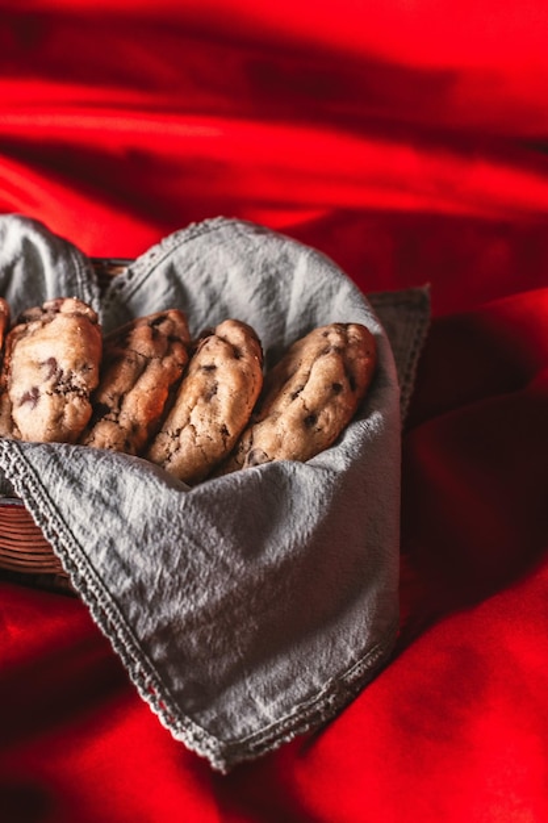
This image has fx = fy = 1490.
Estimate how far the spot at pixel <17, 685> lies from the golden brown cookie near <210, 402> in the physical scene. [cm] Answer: 14.4 centimeters.
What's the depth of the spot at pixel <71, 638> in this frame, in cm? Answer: 63.3 centimeters.
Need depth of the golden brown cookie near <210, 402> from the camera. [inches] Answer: 25.3 inches.
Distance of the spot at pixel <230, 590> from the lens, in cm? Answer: 59.7 centimeters.
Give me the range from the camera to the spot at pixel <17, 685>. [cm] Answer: 62.0 centimeters.
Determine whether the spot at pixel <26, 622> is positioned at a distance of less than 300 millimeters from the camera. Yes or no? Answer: No.
